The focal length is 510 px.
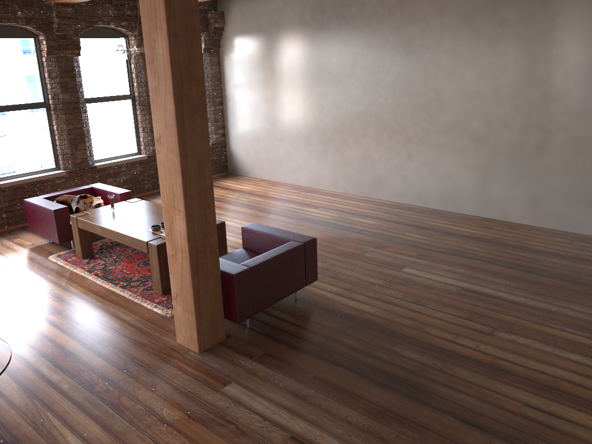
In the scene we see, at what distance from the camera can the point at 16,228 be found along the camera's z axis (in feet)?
24.5

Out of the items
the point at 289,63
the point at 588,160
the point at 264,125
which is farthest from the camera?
the point at 264,125

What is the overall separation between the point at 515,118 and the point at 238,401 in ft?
16.7

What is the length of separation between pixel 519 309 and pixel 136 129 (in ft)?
22.4

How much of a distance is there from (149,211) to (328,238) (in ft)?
7.38

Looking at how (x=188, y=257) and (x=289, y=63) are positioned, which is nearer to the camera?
(x=188, y=257)

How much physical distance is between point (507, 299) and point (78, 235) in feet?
15.6

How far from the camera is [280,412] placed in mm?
3404

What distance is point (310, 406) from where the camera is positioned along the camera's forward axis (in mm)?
3451

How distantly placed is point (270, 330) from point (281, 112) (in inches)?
216

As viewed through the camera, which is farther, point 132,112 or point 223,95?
point 223,95

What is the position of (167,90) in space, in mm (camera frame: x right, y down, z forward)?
(-902, -756, 3591)

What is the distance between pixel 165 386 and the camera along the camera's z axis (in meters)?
3.72

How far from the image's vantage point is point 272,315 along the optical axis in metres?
4.69

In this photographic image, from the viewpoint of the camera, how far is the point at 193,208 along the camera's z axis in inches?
151

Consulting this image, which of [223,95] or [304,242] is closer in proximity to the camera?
[304,242]

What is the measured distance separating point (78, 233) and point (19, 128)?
2.51 metres

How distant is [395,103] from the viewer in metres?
7.69

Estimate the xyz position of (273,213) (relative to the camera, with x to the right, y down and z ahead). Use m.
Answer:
(-0.34, 0.22, 7.75)

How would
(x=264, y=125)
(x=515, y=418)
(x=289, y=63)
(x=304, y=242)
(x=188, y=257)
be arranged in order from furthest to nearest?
1. (x=264, y=125)
2. (x=289, y=63)
3. (x=304, y=242)
4. (x=188, y=257)
5. (x=515, y=418)

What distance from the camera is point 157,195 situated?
29.5 ft

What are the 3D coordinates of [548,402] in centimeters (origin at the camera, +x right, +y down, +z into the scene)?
(168, 136, 341)

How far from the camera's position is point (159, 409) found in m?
3.48
